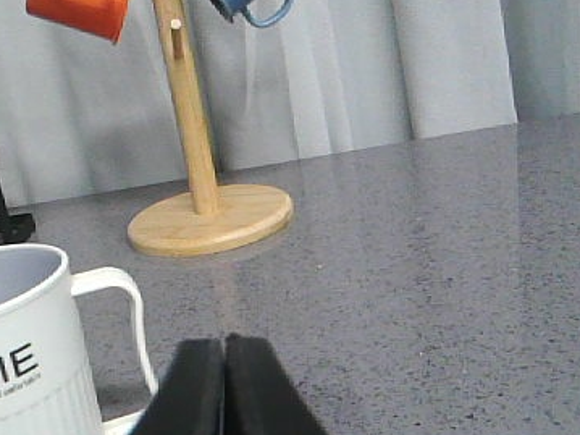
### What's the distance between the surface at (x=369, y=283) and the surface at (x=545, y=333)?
113 mm

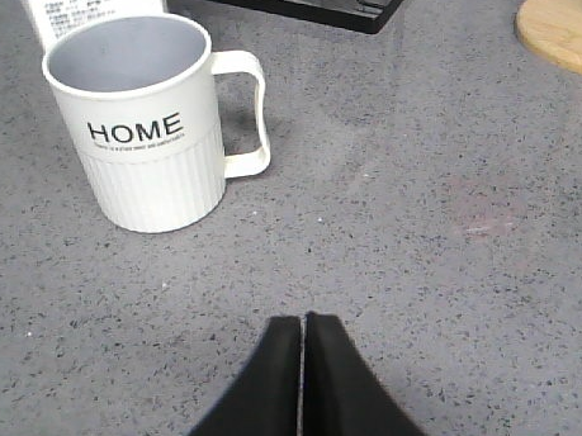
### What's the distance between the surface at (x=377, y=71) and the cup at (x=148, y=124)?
226 mm

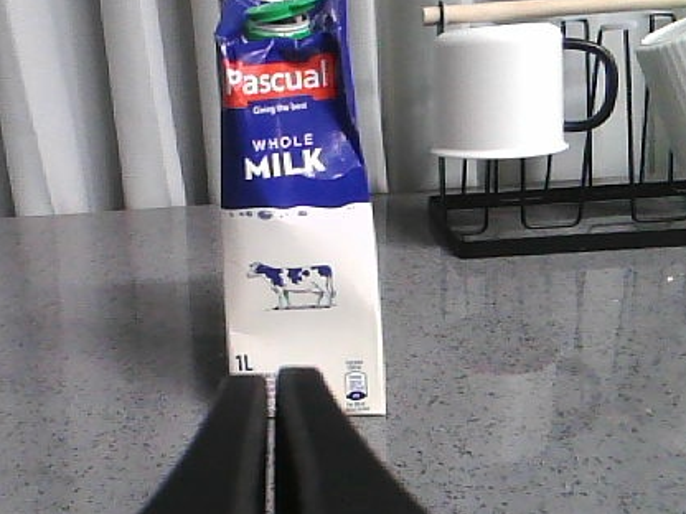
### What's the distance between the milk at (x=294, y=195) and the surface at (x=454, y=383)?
142 mm

